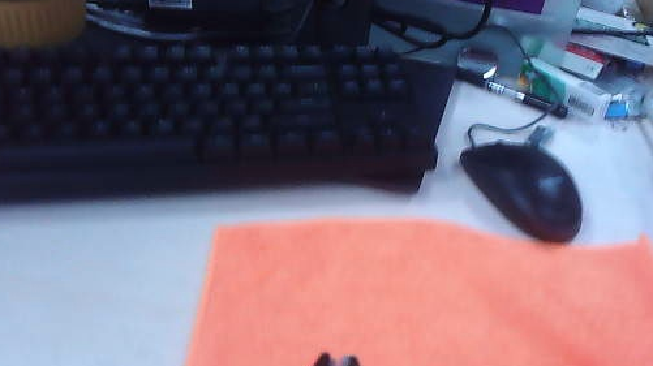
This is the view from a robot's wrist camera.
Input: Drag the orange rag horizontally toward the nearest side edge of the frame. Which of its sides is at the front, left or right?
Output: right
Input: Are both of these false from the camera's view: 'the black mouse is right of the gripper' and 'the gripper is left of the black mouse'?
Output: no
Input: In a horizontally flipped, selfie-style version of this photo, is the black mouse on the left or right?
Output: left
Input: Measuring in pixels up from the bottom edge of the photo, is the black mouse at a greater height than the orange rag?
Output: yes
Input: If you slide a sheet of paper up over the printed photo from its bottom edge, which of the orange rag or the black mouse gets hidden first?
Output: the orange rag
